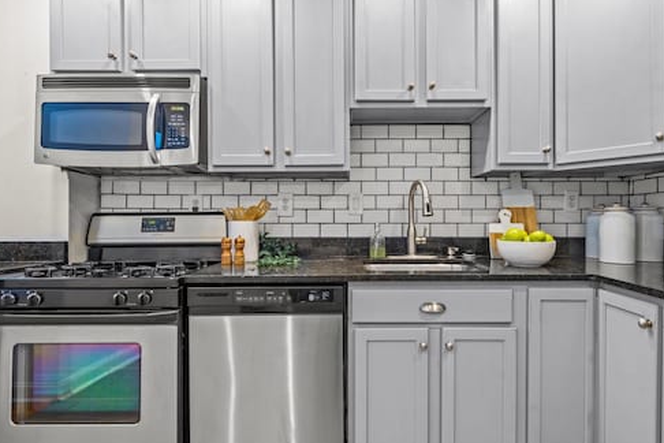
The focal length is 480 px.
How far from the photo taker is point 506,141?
2.37m

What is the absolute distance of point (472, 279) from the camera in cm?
200

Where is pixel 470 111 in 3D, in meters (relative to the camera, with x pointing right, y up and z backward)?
(0.72, 0.57, -2.46)

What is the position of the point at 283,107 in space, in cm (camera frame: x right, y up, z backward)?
(-24, 57, -240)

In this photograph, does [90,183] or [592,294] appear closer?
[592,294]

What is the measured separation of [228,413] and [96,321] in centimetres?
65

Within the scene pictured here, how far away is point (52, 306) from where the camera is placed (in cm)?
200

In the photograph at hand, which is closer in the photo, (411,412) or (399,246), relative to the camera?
(411,412)

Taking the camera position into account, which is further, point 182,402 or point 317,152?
point 317,152

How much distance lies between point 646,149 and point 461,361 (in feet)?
3.90

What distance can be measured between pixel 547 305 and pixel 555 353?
0.20 m

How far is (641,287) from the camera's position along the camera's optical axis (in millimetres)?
1637

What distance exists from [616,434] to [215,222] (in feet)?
6.93

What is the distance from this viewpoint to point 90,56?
7.91 ft

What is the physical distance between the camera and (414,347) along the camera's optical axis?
79.4 inches

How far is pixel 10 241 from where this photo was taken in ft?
8.29

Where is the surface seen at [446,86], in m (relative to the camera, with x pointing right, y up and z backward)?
(0.57, 0.67, -2.37)

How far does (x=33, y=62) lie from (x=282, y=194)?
4.75ft

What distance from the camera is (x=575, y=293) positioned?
6.53ft

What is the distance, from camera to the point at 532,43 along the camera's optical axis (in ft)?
7.67

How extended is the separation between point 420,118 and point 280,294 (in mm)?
1272
